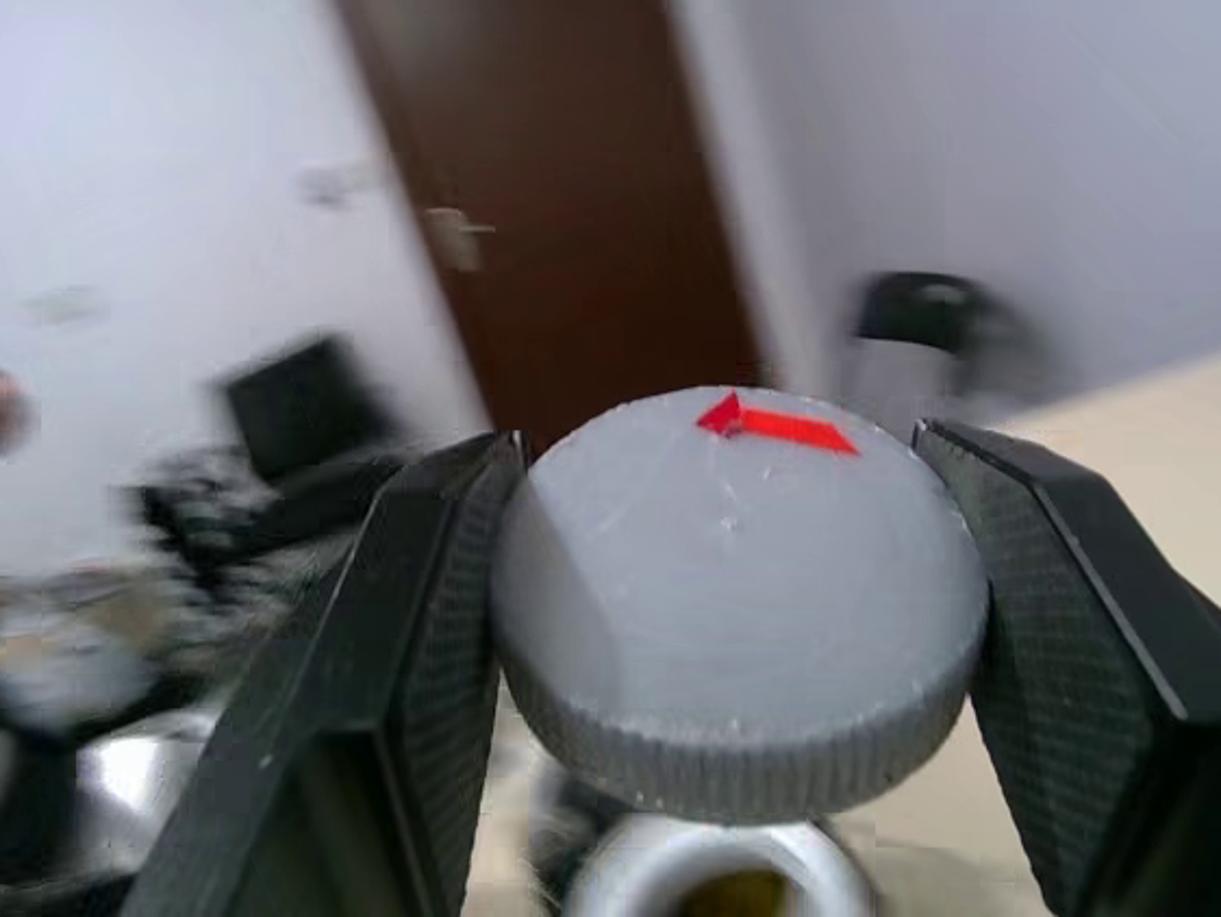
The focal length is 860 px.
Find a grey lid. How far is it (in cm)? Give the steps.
Pixel: (737, 589)
Edge pixels: (493, 561), (976, 651)
Size in the image = √((976 - 493)² + (651 - 561)²) = 491 px
Real size ≈ 4.6 cm
Distance = focal length · real size / size in the image = 860 · 4.6 / 491 = 8.1 cm
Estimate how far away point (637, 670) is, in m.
0.07
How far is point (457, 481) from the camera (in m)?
0.08
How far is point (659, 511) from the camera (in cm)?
8.6
